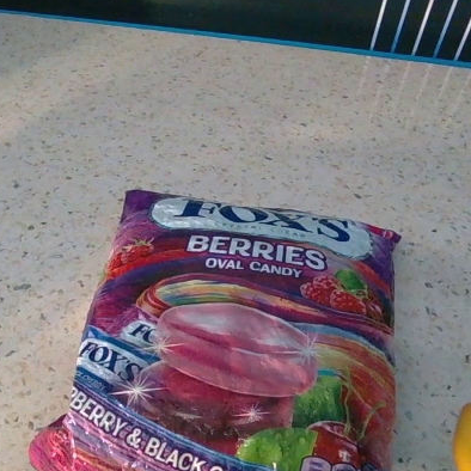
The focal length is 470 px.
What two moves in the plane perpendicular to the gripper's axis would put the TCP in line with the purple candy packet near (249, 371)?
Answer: right: 0.9cm and down: 2.1cm
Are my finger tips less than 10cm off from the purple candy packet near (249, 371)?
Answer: yep
